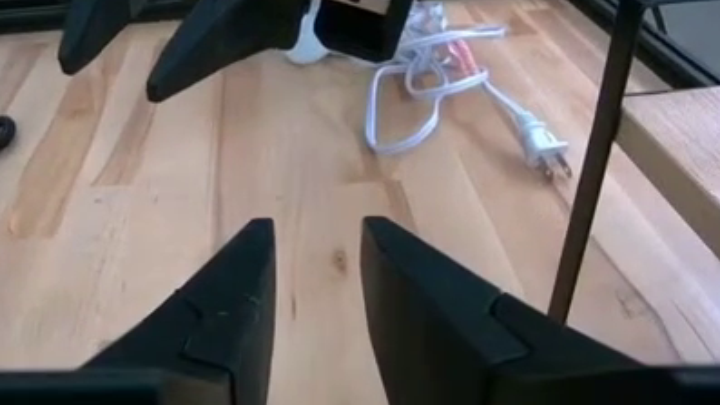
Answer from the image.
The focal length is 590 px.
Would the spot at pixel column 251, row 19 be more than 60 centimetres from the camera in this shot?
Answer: no
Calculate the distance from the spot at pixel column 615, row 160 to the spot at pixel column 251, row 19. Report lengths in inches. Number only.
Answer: 11.2
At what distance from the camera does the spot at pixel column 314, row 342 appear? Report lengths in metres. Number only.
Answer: 0.298
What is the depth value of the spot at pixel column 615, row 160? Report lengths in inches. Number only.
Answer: 16.4
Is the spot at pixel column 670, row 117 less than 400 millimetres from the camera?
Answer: yes
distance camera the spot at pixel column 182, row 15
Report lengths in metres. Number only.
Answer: 0.602
